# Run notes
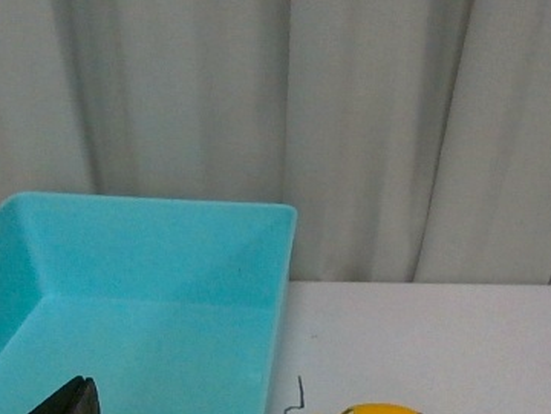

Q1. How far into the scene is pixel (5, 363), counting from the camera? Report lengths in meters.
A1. 0.471

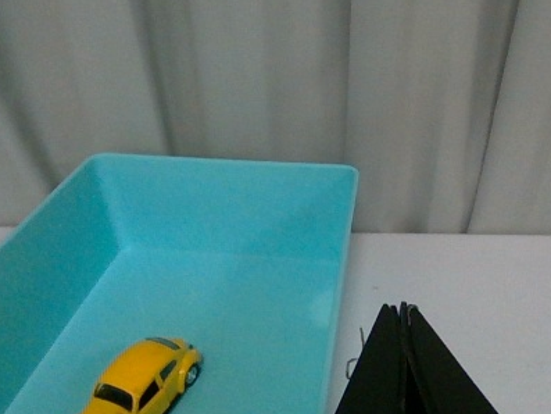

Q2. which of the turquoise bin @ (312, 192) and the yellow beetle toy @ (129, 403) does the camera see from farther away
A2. turquoise bin

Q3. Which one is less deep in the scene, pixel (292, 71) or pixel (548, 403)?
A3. pixel (548, 403)

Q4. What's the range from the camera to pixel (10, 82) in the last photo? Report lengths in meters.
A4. 0.508

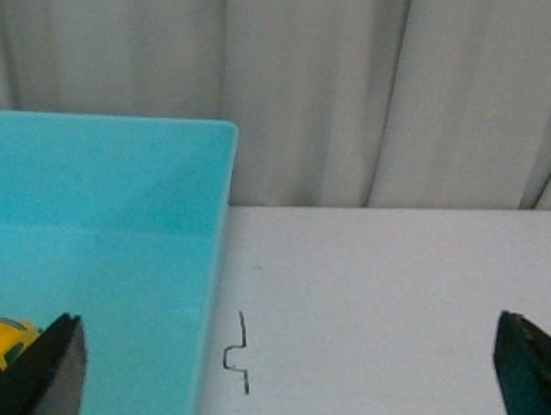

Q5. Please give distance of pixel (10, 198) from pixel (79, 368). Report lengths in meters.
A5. 0.463

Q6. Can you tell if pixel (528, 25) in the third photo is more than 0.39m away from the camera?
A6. yes

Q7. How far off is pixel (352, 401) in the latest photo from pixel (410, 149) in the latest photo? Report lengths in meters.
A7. 0.223

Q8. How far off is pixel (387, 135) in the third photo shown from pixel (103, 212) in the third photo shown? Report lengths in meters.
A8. 0.234

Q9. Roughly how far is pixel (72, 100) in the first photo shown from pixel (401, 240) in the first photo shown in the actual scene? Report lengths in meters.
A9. 0.307

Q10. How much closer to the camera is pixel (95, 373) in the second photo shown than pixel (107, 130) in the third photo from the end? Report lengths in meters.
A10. 0.082

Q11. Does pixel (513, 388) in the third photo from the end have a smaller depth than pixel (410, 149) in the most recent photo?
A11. yes

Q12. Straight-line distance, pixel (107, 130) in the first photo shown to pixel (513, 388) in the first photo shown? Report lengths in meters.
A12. 0.386

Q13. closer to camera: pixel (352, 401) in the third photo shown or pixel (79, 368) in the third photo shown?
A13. pixel (79, 368) in the third photo shown

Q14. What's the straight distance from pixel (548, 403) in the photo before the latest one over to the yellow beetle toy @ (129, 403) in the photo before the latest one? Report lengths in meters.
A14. 0.291

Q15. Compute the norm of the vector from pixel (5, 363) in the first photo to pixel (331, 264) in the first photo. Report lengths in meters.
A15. 0.293

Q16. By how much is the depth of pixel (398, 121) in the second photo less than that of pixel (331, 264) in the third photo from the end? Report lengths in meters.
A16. 0.094

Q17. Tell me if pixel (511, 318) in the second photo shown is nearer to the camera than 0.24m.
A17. no

